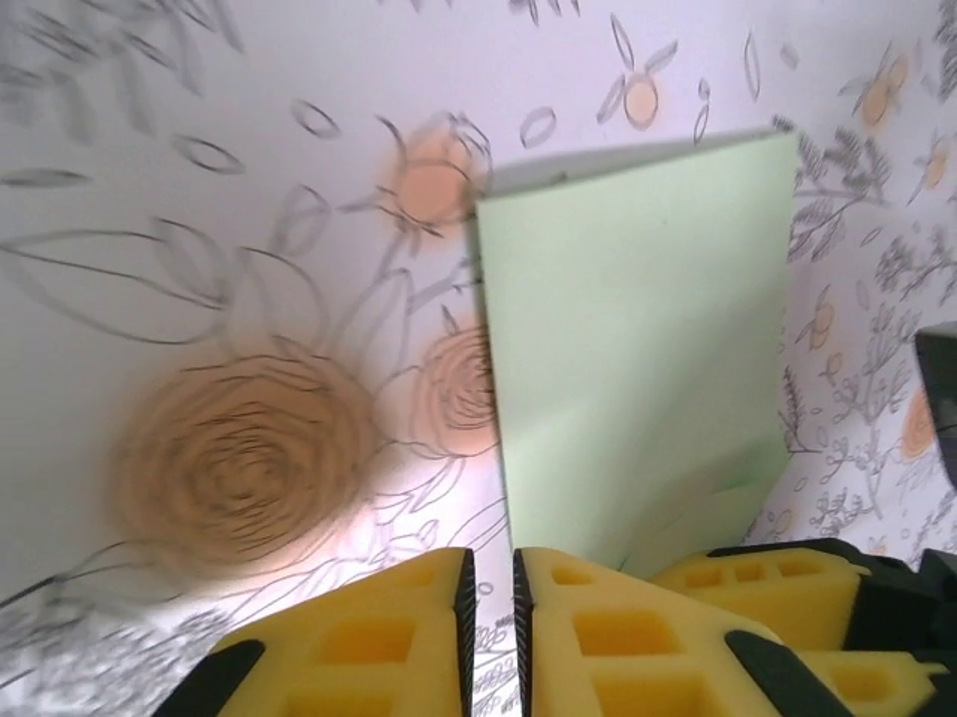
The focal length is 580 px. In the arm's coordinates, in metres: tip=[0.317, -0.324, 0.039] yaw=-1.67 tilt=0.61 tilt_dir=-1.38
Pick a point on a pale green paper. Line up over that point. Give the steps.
Pale green paper: at (636, 283)
Where the gripper would land: (426, 509)
Offset right in the picture: about 0.052 m
Offset up in the picture: about 0.038 m
Picture right, in the arm's axes = (cos(yaw), sin(yaw)) = (cos(-1.67), sin(-1.67)) = (-0.099, -0.995)
Picture up, in the arm's axes = (-sin(yaw), cos(yaw)) = (0.995, -0.099)
Move = offset right * picture right + offset up * picture up = 0.052 * (-0.099, -0.995) + 0.038 * (0.995, -0.099) = (0.033, -0.056) m
New position = tip + move = (0.317, -0.324) + (0.033, -0.056) = (0.350, -0.380) m
Length of the move = sqrt(0.033^2 + (-0.056)^2) = 0.065 m
Lined up before moving (within 0.02 m)? 0.065 >= 0.02, so no
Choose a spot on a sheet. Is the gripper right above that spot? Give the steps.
Sheet: at (244, 179)
Where the gripper would land: (426, 509)
Offset right in the picture: about -0.026 m
Offset up in the picture: about 0.061 m
Picture right, in the arm's axes = (cos(yaw), sin(yaw)) = (cos(-1.67), sin(-1.67)) = (-0.099, -0.995)
Picture up, in the arm's axes = (-sin(yaw), cos(yaw)) = (0.995, -0.099)
Move = offset right * picture right + offset up * picture up = -0.026 * (-0.099, -0.995) + 0.061 * (0.995, -0.099) = (0.063, 0.020) m
New position = tip + move = (0.317, -0.324) + (0.063, 0.020) = (0.380, -0.304) m
Length of the move = sqrt(0.063^2 + 0.020^2) = 0.066 m
Lined up (within 0.02 m)? 0.066 >= 0.02, so no
